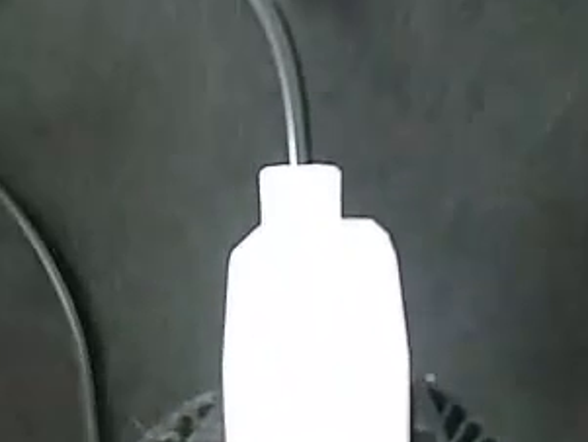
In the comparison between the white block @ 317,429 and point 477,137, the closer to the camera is the white block @ 317,429.
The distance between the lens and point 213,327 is 19.7 cm.
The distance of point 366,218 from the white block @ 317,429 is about 8.3 cm.
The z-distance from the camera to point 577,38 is 18.4 cm.
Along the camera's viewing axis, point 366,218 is 19.1 cm out.
